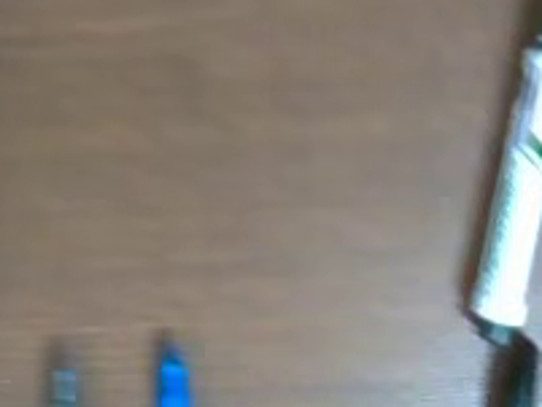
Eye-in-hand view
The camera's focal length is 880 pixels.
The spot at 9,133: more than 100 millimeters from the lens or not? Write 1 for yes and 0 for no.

1

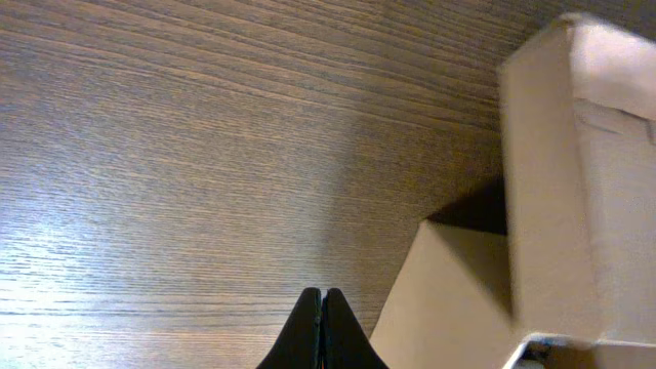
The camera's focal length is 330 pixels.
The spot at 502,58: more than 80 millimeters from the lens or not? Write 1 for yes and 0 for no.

1

